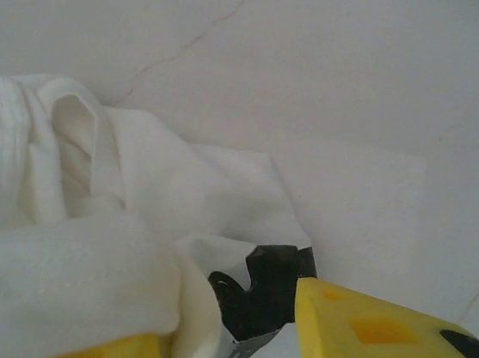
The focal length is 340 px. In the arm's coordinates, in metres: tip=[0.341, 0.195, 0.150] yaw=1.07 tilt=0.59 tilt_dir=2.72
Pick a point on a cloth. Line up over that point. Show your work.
Cloth: pixel (114, 185)
Going straight down, the gripper lands at: (244, 260)
Error right in the image ≈ -0.069 m
Error up in the image ≈ 0.037 m
Image right, in the arm's axes = (cos(yaw), sin(yaw)) = (cos(1.07), sin(1.07)) = (0.480, 0.877)
Image up, in the arm's axes = (-sin(yaw), cos(yaw)) = (-0.877, 0.480)
Move = error right × image right + error up × image up = -0.069 × (0.480, 0.877) + 0.037 × (-0.877, 0.480) = (-0.066, -0.043) m
Target = tip + move = (0.341, 0.195) + (-0.066, -0.043) = (0.275, 0.152) m
Length of the move = √((-0.066)² + (-0.043)²) = 0.079 m
Lined up already (within 0.02 m)? 0.079 ≥ 0.02, so no
